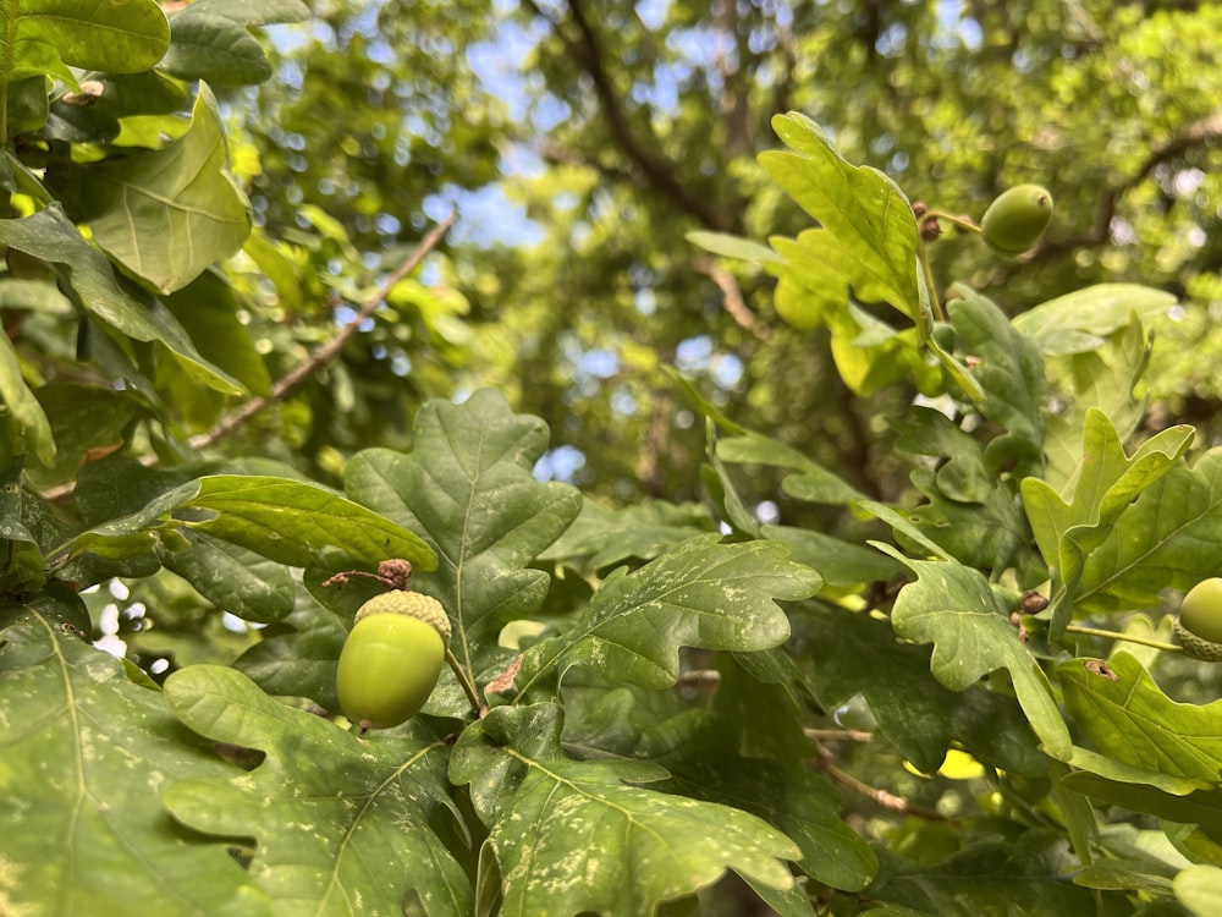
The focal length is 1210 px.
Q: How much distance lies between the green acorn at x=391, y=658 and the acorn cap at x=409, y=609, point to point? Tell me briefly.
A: ~1.6cm
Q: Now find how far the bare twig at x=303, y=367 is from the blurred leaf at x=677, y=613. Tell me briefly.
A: Roughly 26.0cm in a straight line.
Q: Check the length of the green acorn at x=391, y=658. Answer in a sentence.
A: It's 2.5cm long.
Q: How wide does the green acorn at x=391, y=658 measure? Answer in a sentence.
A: I'd put it at 1.7cm.
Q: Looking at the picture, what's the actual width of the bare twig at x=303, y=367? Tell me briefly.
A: Just about 0.5cm.
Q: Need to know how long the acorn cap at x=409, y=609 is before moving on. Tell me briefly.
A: About 1.5cm, I think.
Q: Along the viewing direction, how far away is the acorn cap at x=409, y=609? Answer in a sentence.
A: The depth is 22.1cm.
